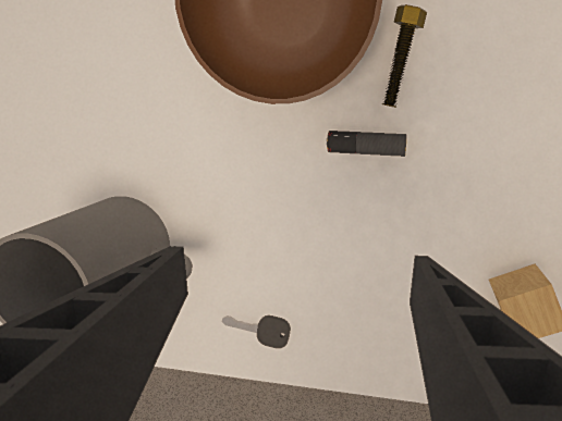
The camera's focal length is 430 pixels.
gripper lateral delta to the battery: Right 28 millimetres
gripper advance needed to reach the bowl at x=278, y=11: 182 millimetres
claw tip to the mug distance: 183 millimetres
